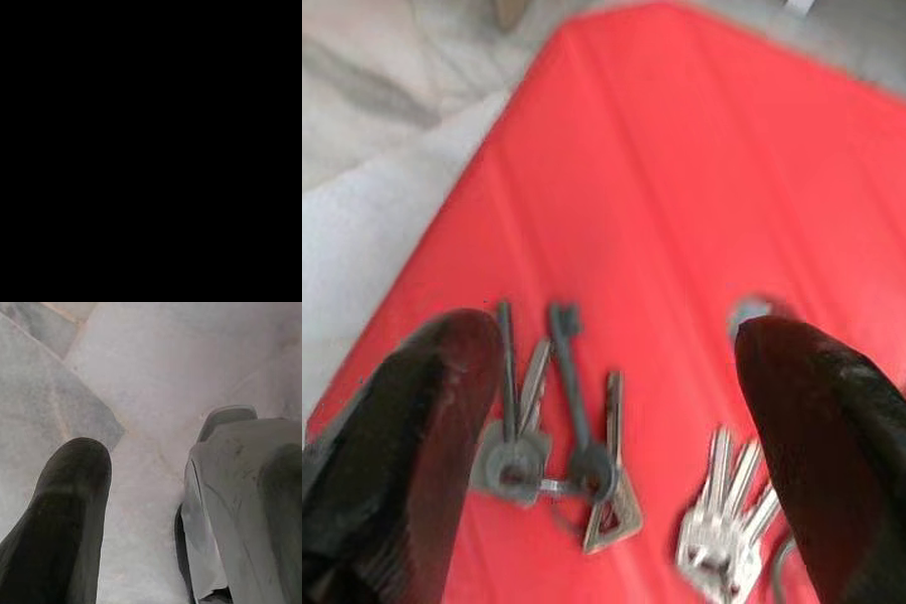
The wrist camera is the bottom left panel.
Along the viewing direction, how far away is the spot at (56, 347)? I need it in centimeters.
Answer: 57.6 centimetres.
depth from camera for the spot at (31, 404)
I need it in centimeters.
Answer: 57.4 centimetres.
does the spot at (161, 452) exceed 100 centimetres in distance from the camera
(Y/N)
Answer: N.
